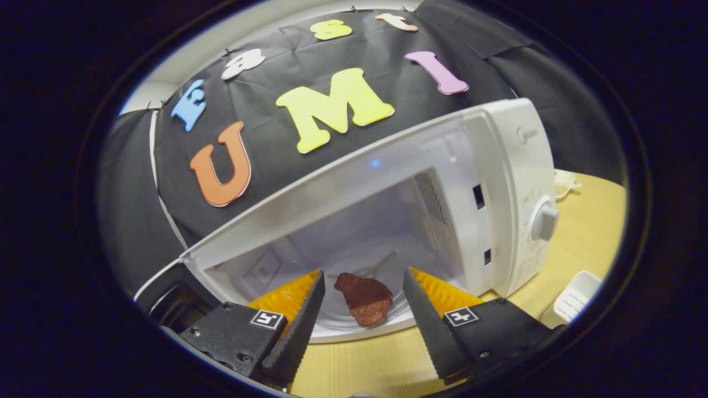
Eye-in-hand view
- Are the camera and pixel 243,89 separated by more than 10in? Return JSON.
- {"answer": true}
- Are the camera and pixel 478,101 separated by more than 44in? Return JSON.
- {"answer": false}
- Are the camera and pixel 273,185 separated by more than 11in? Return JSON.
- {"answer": true}
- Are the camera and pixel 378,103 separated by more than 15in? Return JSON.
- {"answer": true}
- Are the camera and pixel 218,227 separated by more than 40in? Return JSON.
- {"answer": false}
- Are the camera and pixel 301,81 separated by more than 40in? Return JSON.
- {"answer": false}
